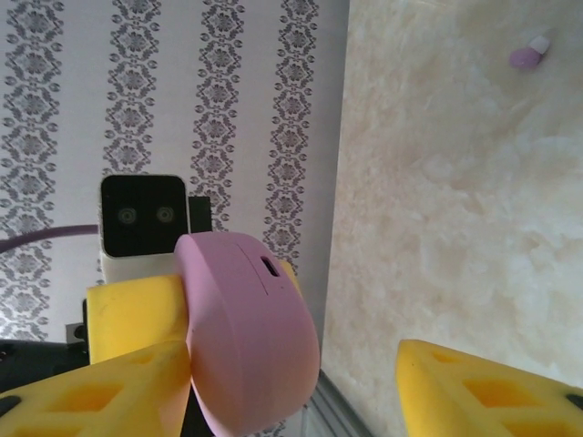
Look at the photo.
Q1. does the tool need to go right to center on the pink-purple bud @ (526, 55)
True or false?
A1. True.

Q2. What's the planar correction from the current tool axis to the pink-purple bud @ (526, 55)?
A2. 0.173 meters to the right; 0.069 meters up.

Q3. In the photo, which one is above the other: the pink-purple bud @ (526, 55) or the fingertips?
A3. The pink-purple bud @ (526, 55).

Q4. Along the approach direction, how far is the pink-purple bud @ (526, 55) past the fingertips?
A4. 0.218 meters.

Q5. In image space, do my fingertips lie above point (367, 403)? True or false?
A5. True.

